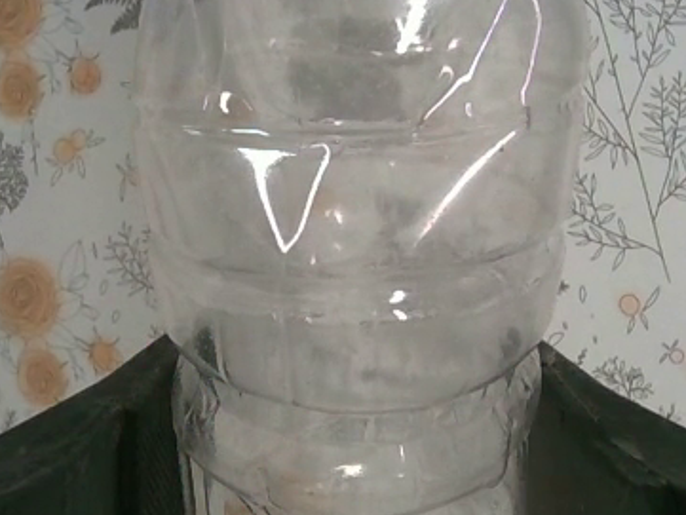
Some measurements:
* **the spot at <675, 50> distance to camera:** 0.300 m
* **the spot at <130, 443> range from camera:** 0.100 m
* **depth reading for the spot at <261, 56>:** 0.094 m
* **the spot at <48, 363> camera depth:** 0.378 m
